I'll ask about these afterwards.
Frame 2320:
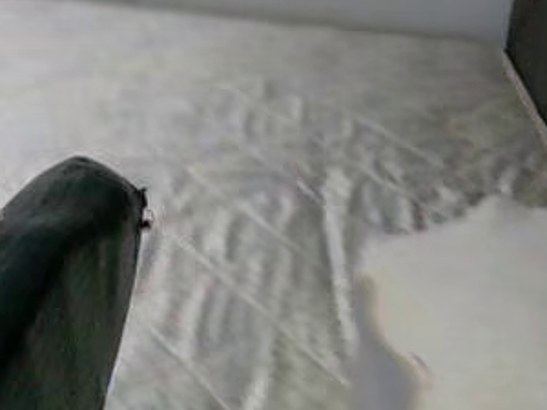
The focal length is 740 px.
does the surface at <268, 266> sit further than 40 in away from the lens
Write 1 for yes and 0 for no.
0
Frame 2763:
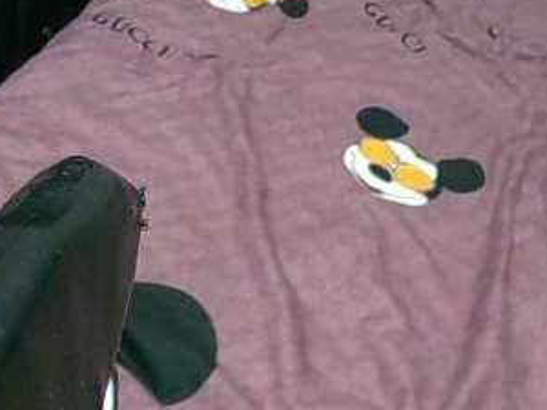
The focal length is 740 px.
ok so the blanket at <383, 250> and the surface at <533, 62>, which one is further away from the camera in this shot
the surface at <533, 62>
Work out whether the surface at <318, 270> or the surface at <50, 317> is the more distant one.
the surface at <318, 270>
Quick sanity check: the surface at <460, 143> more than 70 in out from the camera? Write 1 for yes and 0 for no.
0
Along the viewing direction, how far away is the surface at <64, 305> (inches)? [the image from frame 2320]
around 3.0 in
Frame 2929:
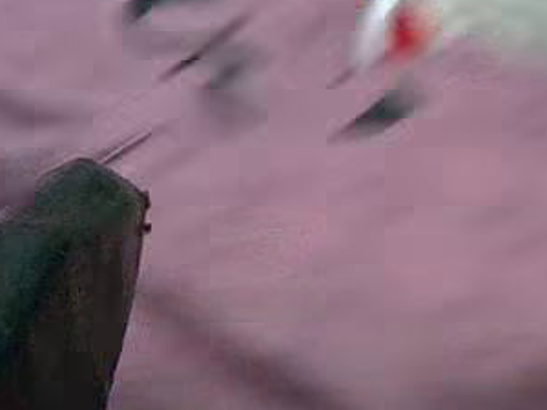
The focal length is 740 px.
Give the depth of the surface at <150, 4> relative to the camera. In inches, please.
around 10.7 in
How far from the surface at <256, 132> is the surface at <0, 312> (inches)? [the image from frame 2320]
around 37.3 in
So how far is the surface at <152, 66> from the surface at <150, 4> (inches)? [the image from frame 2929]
around 1.3 in
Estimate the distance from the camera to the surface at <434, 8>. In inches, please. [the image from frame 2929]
around 14.1 in
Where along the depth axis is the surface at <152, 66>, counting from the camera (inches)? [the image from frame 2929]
around 9.9 in
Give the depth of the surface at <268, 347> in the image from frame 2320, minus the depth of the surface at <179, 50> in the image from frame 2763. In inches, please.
-4.5 in
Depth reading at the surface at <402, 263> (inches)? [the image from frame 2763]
around 24.0 in
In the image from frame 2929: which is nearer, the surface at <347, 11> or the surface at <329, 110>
the surface at <329, 110>
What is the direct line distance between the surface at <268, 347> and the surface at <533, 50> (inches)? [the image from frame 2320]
around 28.6 in
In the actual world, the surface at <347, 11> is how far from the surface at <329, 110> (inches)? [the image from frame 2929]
around 2.4 in
